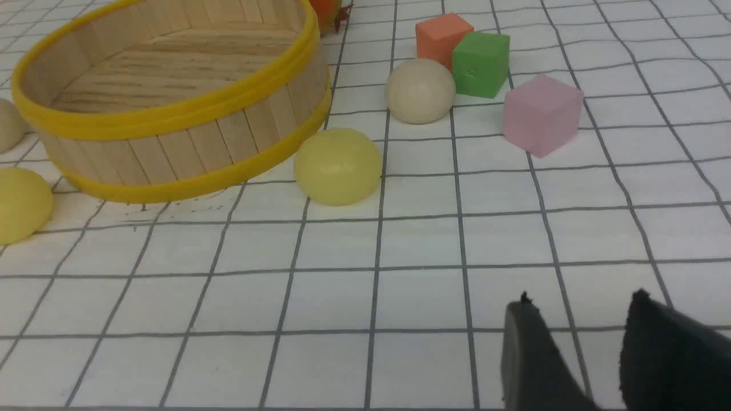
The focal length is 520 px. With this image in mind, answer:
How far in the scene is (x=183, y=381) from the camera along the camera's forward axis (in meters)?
0.254

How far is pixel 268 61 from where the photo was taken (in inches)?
16.48

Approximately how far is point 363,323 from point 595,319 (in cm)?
11.1

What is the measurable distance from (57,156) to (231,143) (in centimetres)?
12.0

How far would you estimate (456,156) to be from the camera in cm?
34.7

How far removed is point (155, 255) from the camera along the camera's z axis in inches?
12.54

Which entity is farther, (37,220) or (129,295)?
(37,220)

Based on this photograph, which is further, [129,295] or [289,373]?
[129,295]

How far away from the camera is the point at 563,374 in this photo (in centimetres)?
8.2

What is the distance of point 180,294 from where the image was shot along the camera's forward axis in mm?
293

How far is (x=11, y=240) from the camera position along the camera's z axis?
0.339 meters

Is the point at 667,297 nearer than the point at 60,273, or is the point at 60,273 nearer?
the point at 667,297

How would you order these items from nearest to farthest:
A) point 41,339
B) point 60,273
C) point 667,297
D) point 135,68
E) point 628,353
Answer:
point 628,353 < point 667,297 < point 41,339 < point 60,273 < point 135,68

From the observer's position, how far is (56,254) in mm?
333

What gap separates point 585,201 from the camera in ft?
0.984

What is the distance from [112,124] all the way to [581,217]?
0.279 metres

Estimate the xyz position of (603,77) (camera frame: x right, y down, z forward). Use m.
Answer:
(0.171, -0.104, 0.393)

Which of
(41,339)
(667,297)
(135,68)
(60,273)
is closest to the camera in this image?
(667,297)

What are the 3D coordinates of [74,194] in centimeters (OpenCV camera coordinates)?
(-21.8, -1.5, 37.5)

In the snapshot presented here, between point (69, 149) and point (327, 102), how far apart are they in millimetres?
179

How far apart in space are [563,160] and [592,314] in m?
0.118

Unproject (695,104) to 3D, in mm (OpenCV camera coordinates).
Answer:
(214, -74, 349)

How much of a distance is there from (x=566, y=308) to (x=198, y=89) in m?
0.312
